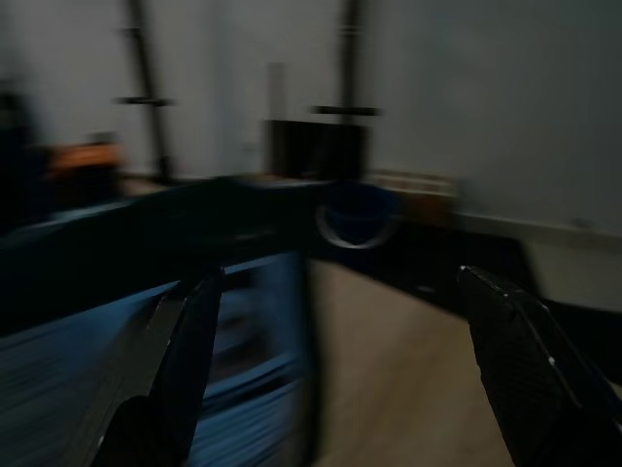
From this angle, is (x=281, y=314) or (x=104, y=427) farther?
(x=281, y=314)

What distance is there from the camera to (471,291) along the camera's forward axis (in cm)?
9.8

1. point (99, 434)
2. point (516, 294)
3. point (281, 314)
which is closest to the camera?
point (99, 434)

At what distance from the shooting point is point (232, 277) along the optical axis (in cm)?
12.3

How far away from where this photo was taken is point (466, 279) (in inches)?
4.08

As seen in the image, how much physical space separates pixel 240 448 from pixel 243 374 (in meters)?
0.030

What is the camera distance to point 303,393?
14.5 cm

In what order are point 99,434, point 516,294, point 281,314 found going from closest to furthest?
point 99,434 → point 516,294 → point 281,314

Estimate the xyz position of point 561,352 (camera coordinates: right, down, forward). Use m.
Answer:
(0.044, 0.020, 0.068)

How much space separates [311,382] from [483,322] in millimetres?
76

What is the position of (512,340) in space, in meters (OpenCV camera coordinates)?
(0.040, 0.020, 0.078)

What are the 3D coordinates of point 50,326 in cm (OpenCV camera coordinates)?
(-6.7, 2.3, 10.1)

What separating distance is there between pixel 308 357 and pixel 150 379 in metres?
0.084

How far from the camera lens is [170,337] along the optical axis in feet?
0.233

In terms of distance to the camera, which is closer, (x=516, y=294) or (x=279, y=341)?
(x=516, y=294)

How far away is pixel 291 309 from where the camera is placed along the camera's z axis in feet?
0.435

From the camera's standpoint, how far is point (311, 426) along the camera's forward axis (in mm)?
153

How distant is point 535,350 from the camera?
70mm

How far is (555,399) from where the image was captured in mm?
65

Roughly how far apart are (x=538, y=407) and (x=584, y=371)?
0.010 m

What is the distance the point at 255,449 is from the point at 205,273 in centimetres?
8.5

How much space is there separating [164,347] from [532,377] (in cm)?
6.6

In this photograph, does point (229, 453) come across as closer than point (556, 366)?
No
